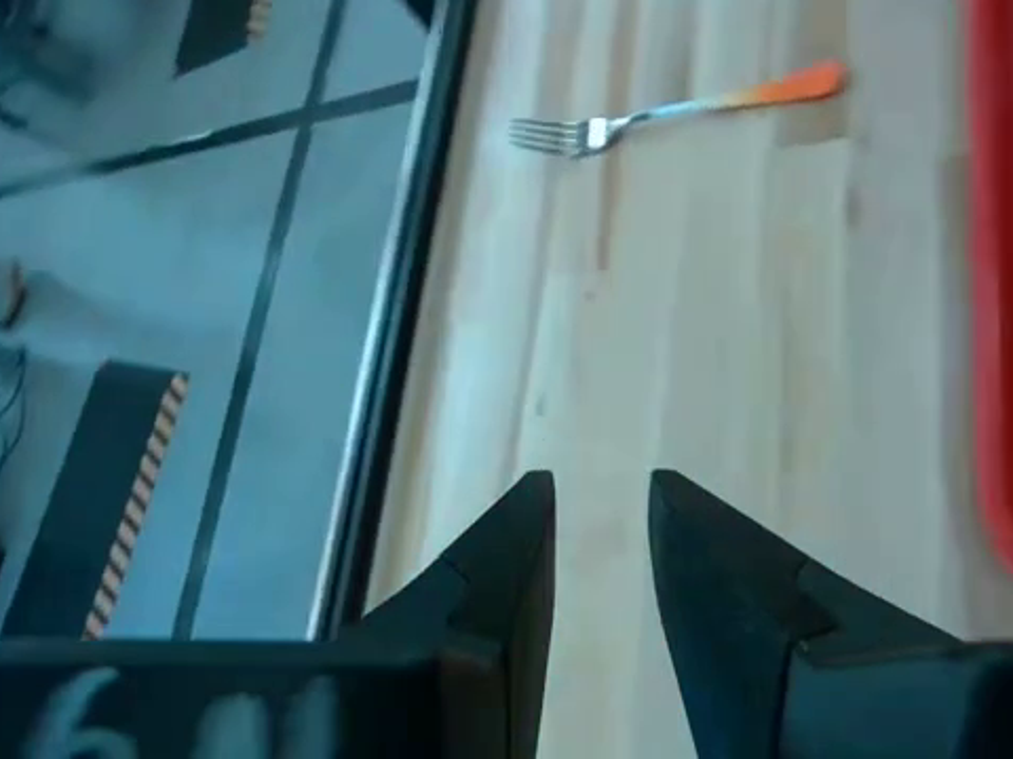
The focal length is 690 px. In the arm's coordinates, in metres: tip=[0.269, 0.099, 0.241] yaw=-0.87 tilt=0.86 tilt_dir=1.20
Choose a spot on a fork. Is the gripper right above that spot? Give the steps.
Fork: pixel (564, 138)
Spot straight below the gripper: (838, 600)
Error right in the image ≈ -0.126 m
Error up in the image ≈ 0.307 m
Image right, in the arm's axes = (cos(yaw), sin(yaw)) = (cos(-0.87), sin(-0.87)) = (0.645, -0.764)
Image up, in the arm's axes = (-sin(yaw), cos(yaw)) = (0.764, 0.645)
Move = error right × image right + error up × image up = -0.126 × (0.645, -0.764) + 0.307 × (0.764, 0.645) = (0.153, 0.294) m
Goal = tip + move = (0.269, 0.099) + (0.153, 0.294) = (0.422, 0.393) m
Length of the move = √(0.153² + 0.294²) = 0.331 m
Lined up (within 0.02 m)? 0.331 ≥ 0.02, so no
